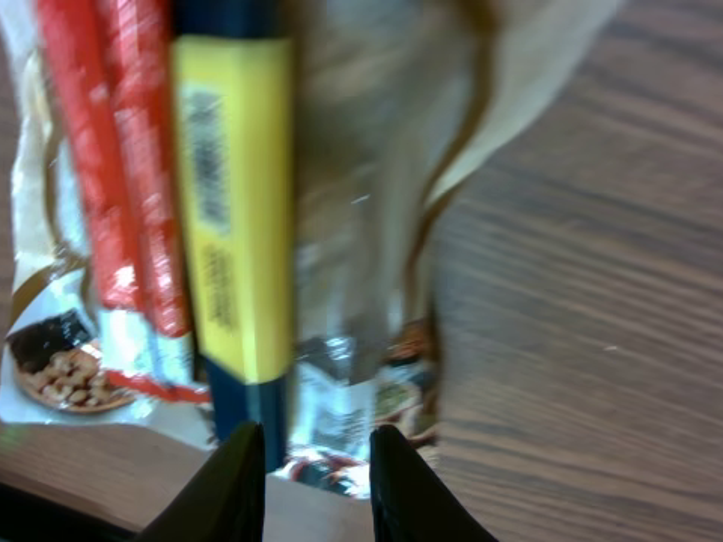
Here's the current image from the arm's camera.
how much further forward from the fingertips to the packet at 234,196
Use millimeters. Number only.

15

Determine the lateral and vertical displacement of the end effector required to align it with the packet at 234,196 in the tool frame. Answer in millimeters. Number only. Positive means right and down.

[-16, -46]

